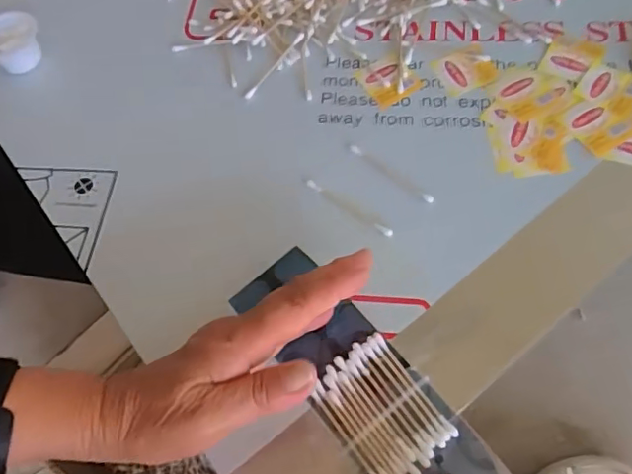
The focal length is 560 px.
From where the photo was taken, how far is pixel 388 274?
36.6 centimetres

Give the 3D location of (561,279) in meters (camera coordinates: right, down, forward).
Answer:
(0.153, 0.027, 0.350)

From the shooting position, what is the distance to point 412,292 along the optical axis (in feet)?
1.180

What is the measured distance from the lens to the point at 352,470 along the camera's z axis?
0.313 metres

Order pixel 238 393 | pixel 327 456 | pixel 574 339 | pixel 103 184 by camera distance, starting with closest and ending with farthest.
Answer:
1. pixel 238 393
2. pixel 327 456
3. pixel 103 184
4. pixel 574 339

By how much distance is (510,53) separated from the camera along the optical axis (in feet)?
1.439

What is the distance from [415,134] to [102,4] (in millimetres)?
320

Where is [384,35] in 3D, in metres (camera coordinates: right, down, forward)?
(0.056, -0.165, 0.459)

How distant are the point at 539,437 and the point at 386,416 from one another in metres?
0.500

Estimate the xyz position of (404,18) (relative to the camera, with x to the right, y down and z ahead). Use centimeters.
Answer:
(7.2, -17.8, 45.6)

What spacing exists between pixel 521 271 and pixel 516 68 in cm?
17.2

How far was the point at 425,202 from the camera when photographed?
386 mm

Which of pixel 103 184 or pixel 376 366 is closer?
pixel 376 366

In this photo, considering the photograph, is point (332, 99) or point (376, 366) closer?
point (376, 366)

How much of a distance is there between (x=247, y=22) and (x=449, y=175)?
0.212 metres

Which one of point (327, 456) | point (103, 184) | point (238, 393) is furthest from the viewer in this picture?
point (103, 184)

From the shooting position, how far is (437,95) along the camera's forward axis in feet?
1.408

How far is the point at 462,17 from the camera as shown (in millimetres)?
460

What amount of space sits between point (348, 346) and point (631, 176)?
226 millimetres

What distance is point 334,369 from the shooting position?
339mm

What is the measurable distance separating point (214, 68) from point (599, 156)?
30.0 cm

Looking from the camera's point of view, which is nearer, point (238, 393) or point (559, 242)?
point (238, 393)

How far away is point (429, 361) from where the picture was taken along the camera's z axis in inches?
13.43
